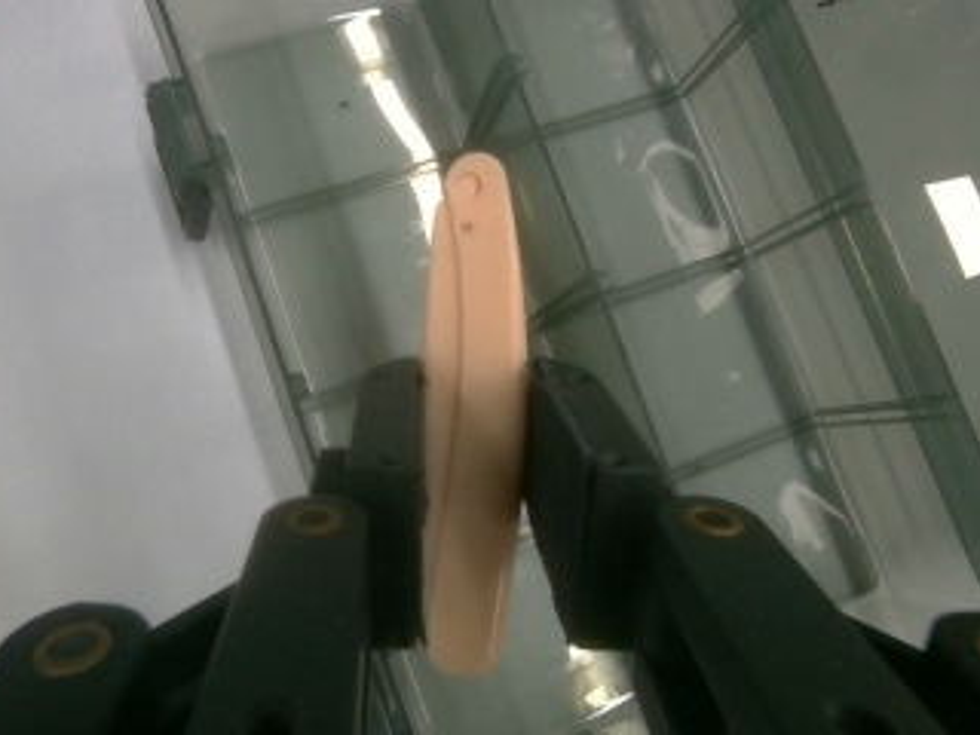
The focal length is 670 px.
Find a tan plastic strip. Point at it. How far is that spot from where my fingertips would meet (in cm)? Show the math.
Where the fingertips would meet: at (464, 406), depth ~ 11.2 cm
Tan plastic strip: at (473, 359), depth ~ 8.6 cm
Ahead = object depth - fingertip depth = 8.6 - 11.2 = -2.6 cm
Right of the fingertips ~ -0.1 cm
Down from the fingertips ~ -0.8 cm
Total distance = sqrt(ahead**2 + right**2 + down**2) = sqrt((-2.6)**2 + (-0.1)**2 + (-0.8)**2) = 2.7 cm
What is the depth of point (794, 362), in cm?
17.5
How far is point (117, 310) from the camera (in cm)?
16.1
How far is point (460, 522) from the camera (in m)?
0.09
